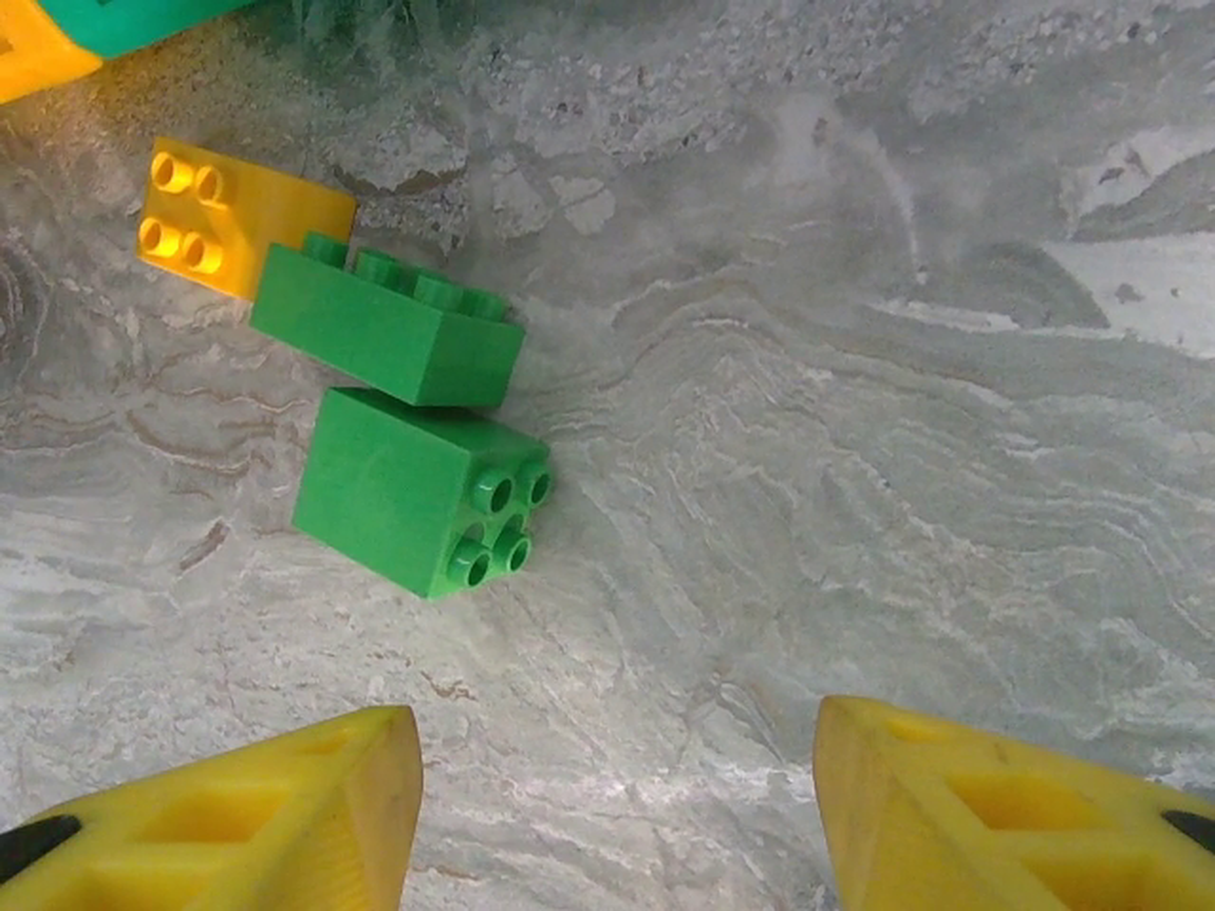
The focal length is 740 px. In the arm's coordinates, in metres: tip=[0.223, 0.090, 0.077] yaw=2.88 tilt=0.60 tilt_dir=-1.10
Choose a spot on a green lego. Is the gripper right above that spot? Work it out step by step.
Green lego: pixel (424, 494)
Spot straight below the gripper: (747, 624)
Error right in the picture ≈ -0.054 m
Error up in the picture ≈ 0.028 m
Picture right, in the arm's axes = (cos(yaw), sin(yaw)) = (cos(2.88), sin(2.88)) = (-0.966, 0.259)
Picture up, in the arm's axes = (-sin(yaw), cos(yaw)) = (-0.259, -0.966)
Move = error right × picture right + error up × picture up = -0.054 × (-0.966, 0.259) + 0.028 × (-0.259, -0.966) = (0.045, -0.041) m
Goal = tip + move = (0.223, 0.090) + (0.045, -0.041) = (0.268, 0.049) m
Length of the move = √(0.045² + (-0.041)²) = 0.061 m
Lined up (within 0.02 m)? 0.061 ≥ 0.02, so no
